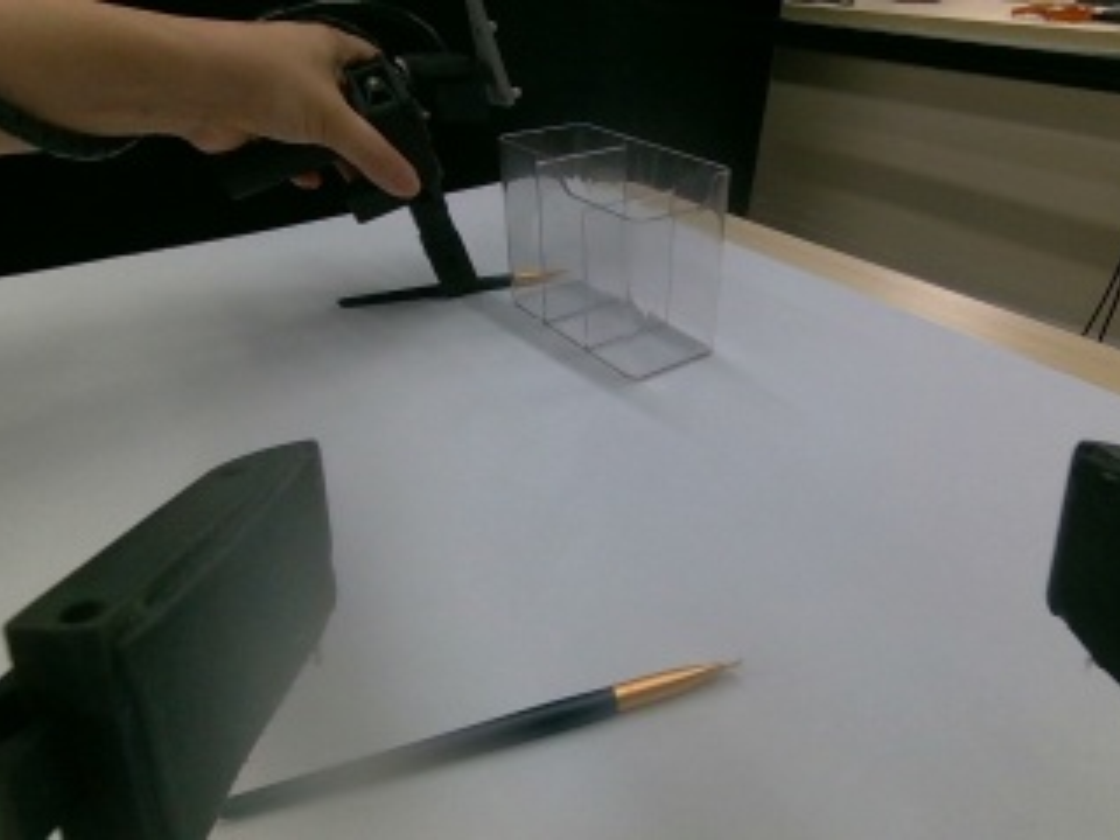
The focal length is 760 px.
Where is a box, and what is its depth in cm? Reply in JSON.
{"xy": [621, 246], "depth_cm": 35.9}
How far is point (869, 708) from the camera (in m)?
0.229
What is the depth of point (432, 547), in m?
0.287
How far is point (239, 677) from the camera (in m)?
0.067
